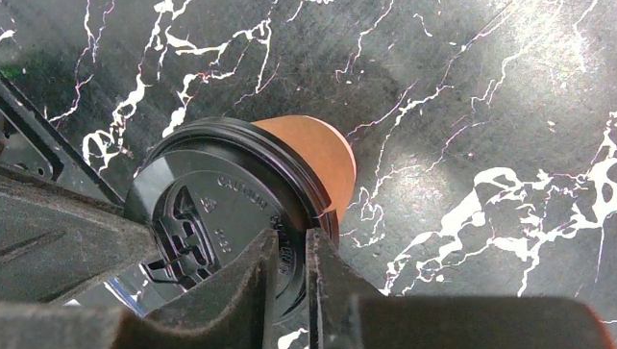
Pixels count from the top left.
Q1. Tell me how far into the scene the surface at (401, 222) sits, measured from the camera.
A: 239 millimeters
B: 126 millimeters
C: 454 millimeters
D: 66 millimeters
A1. A

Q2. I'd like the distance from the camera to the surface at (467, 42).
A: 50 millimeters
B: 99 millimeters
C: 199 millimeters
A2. C

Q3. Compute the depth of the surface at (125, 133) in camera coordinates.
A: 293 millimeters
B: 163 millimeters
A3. A

